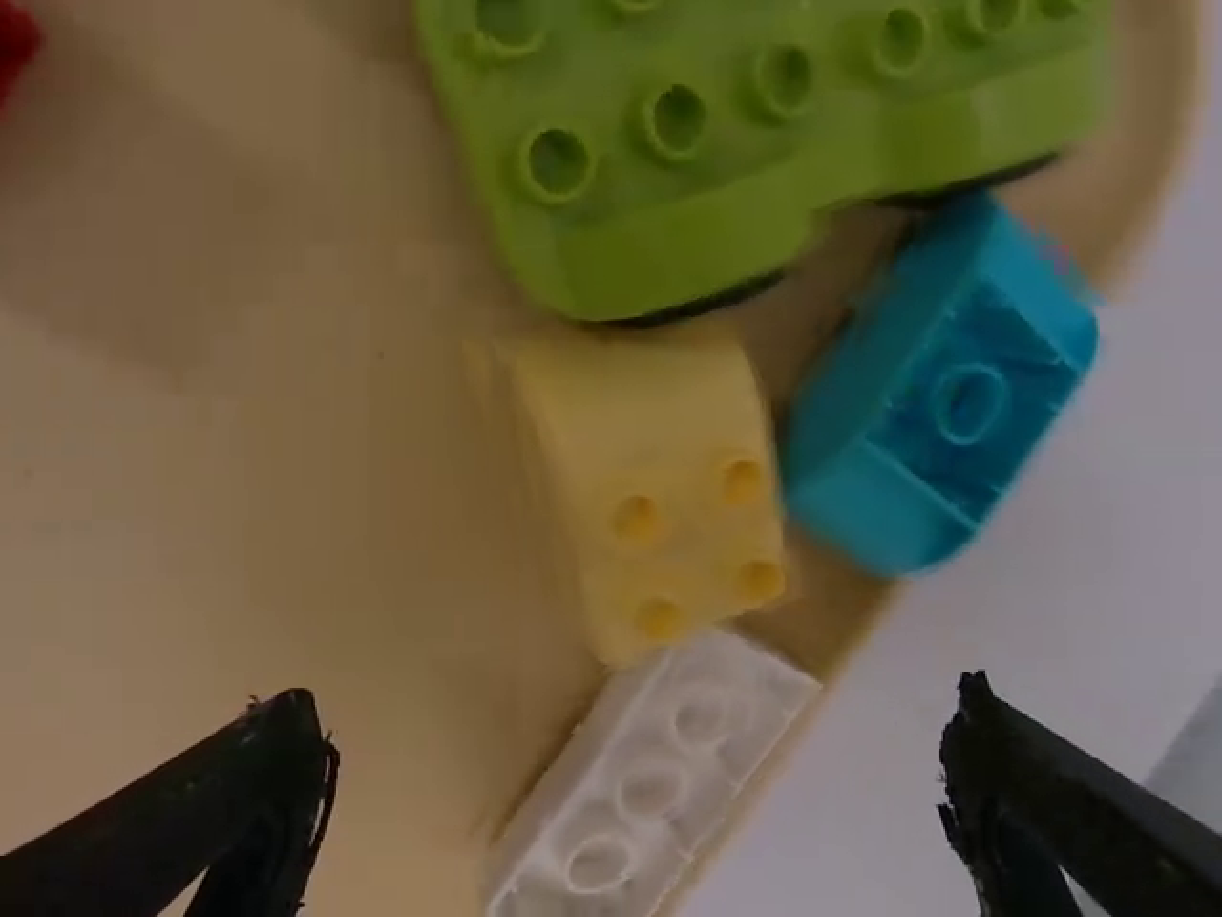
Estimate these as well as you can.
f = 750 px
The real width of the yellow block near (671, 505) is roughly 34 mm.
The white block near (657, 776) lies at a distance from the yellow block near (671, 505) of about 55 mm.
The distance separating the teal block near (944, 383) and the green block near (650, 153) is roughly 58 mm.
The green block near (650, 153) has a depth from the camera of 90 mm.
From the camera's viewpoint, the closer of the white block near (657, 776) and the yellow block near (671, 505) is the yellow block.
